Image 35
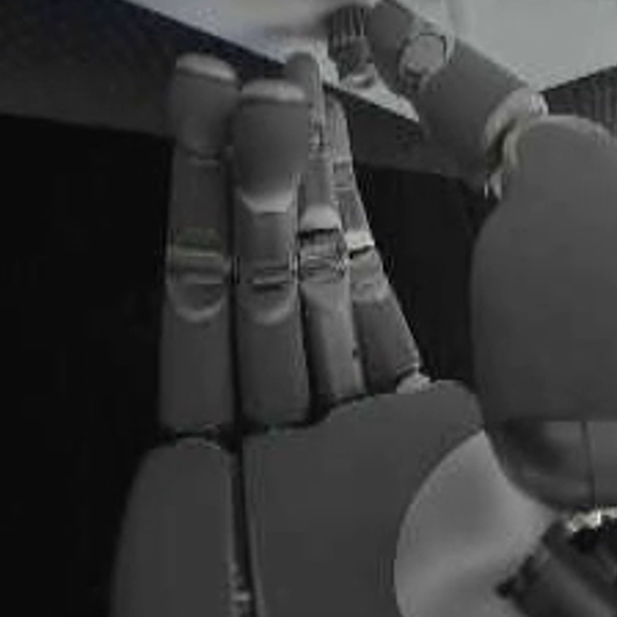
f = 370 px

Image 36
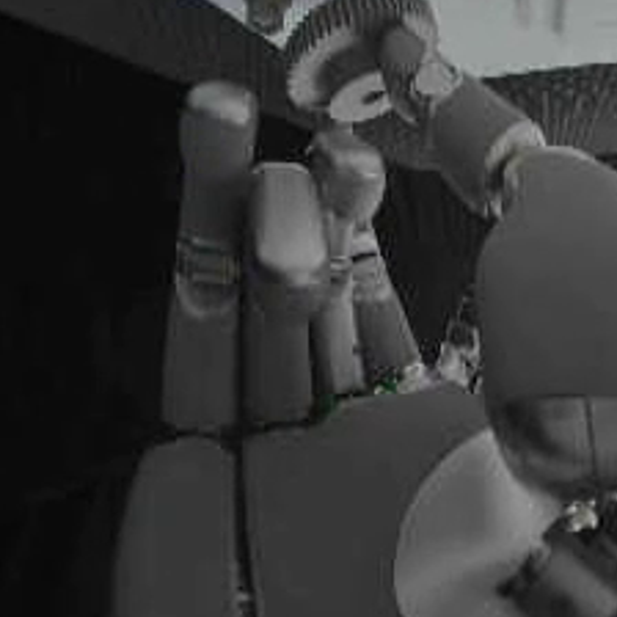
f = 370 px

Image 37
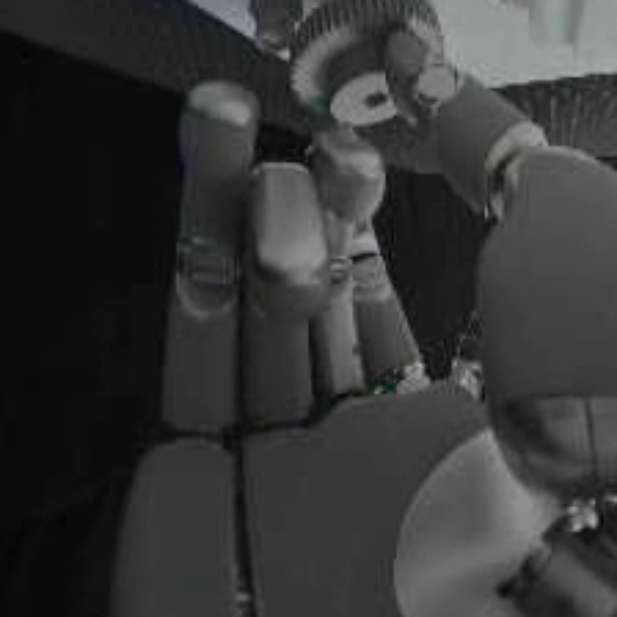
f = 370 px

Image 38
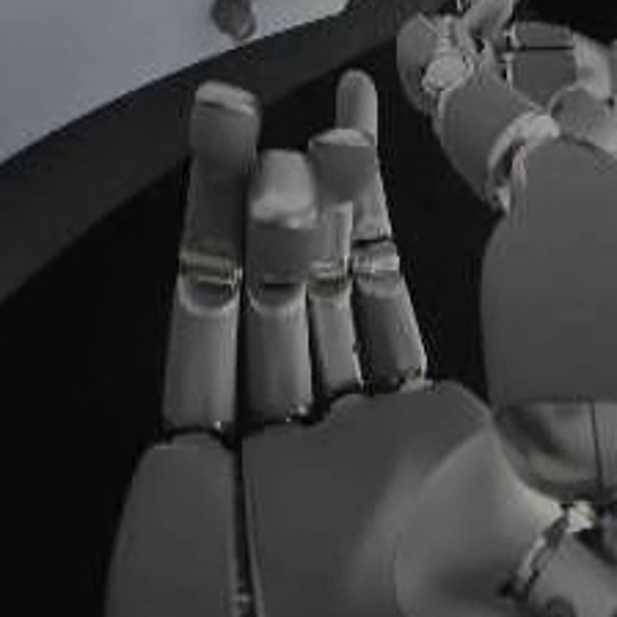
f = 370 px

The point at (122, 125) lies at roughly 0.21 m from the camera.
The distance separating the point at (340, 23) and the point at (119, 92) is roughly 0.25 m.
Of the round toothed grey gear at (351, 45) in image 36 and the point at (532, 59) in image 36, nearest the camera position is the round toothed grey gear at (351, 45) in image 36.
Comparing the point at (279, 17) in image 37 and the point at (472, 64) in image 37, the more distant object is the point at (472, 64) in image 37.
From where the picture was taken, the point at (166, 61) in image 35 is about 0.14 m away.
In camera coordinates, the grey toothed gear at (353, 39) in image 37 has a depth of 0.11 m.
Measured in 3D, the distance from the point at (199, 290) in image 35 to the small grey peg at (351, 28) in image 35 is 0.08 m.
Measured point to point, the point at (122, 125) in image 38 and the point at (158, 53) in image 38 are 0.05 m apart.
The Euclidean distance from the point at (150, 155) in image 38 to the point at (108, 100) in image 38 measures 0.09 m.
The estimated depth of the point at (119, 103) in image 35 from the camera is 0.17 m.
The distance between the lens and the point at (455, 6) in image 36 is 0.14 m.
